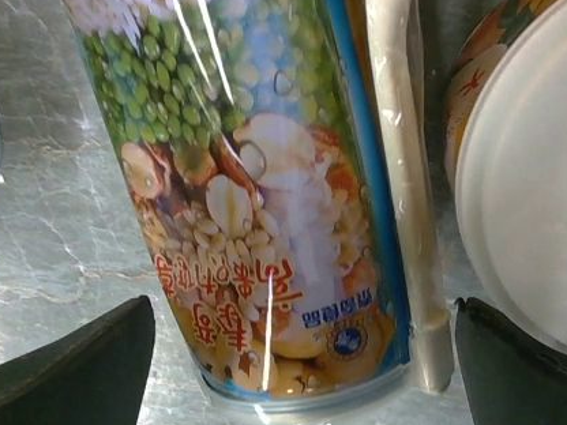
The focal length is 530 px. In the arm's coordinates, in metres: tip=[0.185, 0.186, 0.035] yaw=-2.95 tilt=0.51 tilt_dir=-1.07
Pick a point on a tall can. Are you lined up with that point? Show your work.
Tall can: pixel (214, 30)
Spot straight below the gripper: (302, 316)
Gap right in the image ≈ -0.007 m
Gap up in the image ≈ 0.074 m
Image right, in the arm's axes = (cos(yaw), sin(yaw)) = (cos(-2.95), sin(-2.95)) = (-0.982, -0.190)
Image up, in the arm's axes = (-sin(yaw), cos(yaw)) = (0.190, -0.982)
Move = gap right × image right + gap up × image up = -0.007 × (-0.982, -0.190) + 0.074 × (0.190, -0.982) = (0.021, -0.071) m
Target = tip + move = (0.185, 0.186) + (0.021, -0.071) = (0.206, 0.115) m
Distance to move = √(0.021² + (-0.071)²) = 0.074 m
Lined up (within 0.02 m)? 0.074 ≥ 0.02, so no
